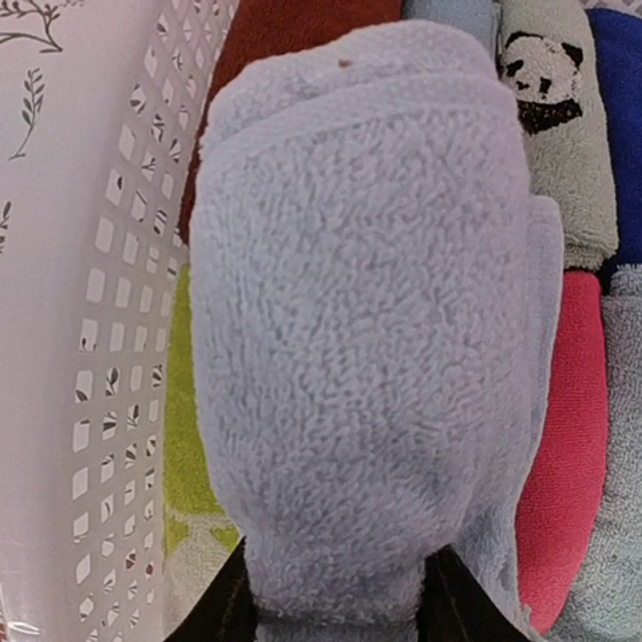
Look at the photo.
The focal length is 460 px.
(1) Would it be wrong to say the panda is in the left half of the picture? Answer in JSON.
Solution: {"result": "yes"}
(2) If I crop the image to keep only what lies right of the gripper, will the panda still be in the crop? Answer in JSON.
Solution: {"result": "yes"}
